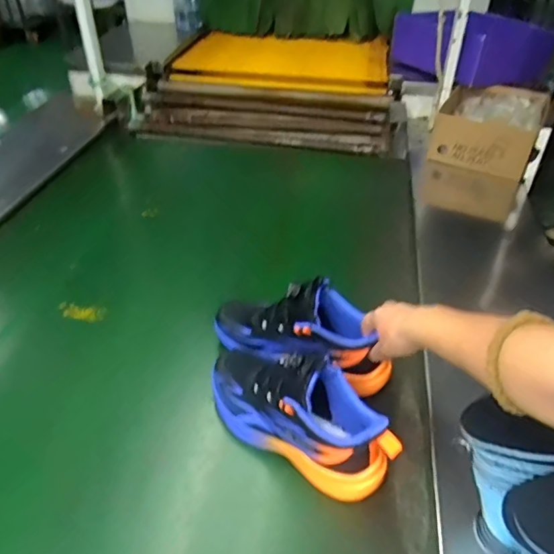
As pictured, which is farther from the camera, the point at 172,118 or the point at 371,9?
the point at 371,9

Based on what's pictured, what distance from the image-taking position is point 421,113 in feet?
4.587

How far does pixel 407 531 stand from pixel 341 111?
44.93 inches

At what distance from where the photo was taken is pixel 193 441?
0.619 m

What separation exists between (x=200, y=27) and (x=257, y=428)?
1763 millimetres

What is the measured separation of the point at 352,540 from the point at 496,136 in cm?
88.9

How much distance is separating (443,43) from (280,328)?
3.232 feet

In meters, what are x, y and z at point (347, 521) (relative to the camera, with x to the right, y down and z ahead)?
(0.076, 0.264, 0.535)

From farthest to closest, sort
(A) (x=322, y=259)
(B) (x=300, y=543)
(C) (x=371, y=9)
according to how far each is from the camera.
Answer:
1. (C) (x=371, y=9)
2. (A) (x=322, y=259)
3. (B) (x=300, y=543)

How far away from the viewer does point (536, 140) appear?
1.048m

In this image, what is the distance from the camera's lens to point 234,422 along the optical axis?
593 mm

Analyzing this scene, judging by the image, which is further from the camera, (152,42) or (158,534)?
(152,42)

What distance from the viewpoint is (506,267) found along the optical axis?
1.216 m

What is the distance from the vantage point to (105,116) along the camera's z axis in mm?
1404

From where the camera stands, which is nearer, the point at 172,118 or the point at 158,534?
the point at 158,534

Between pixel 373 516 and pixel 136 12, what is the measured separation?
77.25 inches

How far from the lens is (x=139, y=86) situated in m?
1.523

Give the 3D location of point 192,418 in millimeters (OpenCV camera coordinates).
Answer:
(-109, 182, 637)

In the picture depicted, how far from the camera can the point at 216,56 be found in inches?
74.99

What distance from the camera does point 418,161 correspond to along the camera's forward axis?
1.195 metres

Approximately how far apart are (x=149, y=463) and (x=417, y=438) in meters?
0.325

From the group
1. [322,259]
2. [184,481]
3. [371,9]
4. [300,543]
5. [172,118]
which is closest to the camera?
[300,543]

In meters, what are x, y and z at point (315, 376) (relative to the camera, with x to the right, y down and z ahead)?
(0.039, 0.101, 0.502)
